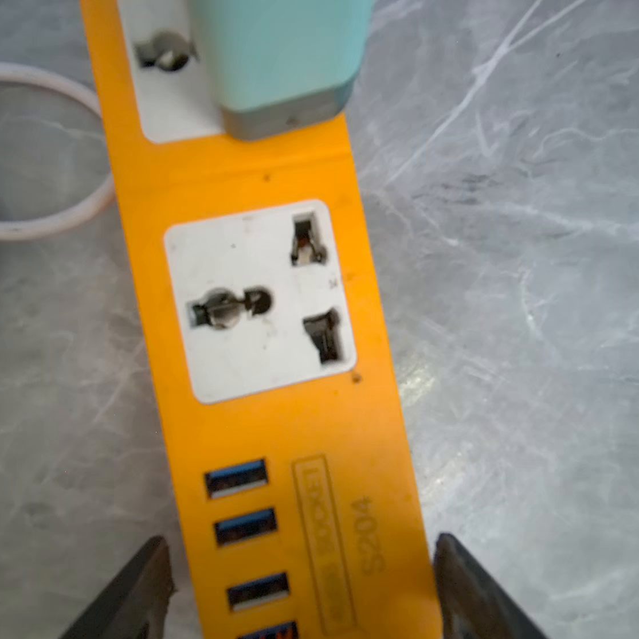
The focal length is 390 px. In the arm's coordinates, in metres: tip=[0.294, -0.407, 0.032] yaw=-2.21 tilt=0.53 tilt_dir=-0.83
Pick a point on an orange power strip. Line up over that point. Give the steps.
Orange power strip: pixel (278, 428)
Going straight down, the gripper lands at: (304, 555)
Offset right in the picture ≈ -0.007 m
Offset up in the picture ≈ 0.032 m
Picture right, in the arm's axes = (cos(yaw), sin(yaw)) = (cos(-2.21), sin(-2.21)) = (-0.597, -0.803)
Picture up, in the arm's axes = (-sin(yaw), cos(yaw)) = (0.803, -0.597)
Move = offset right * picture right + offset up * picture up = -0.007 * (-0.597, -0.803) + 0.032 * (0.803, -0.597) = (0.030, -0.013) m
Target = tip + move = (0.294, -0.407) + (0.030, -0.013) = (0.324, -0.420) m
Length of the move = sqrt(0.030^2 + (-0.013)^2) = 0.033 m
Already lined up (within 0.02 m)? 0.033 >= 0.02, so no
